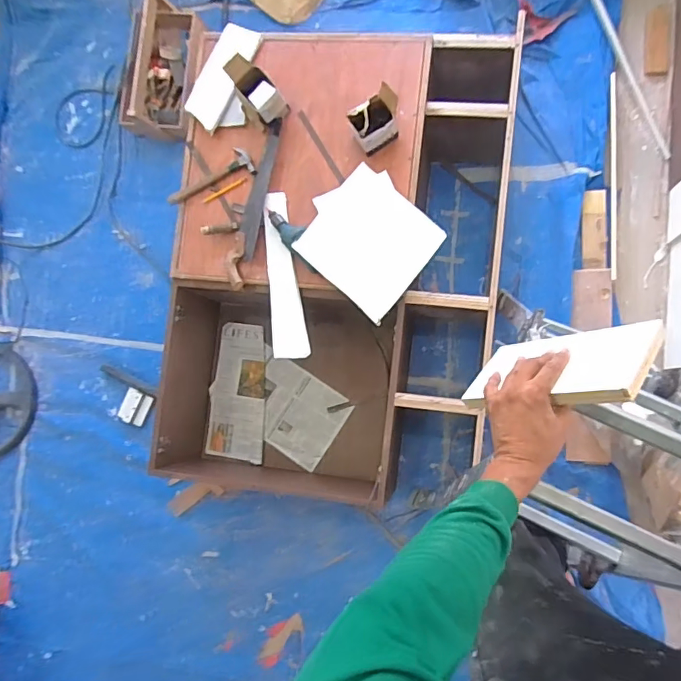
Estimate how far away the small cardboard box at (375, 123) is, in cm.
146.8
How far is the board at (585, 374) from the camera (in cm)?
62.5
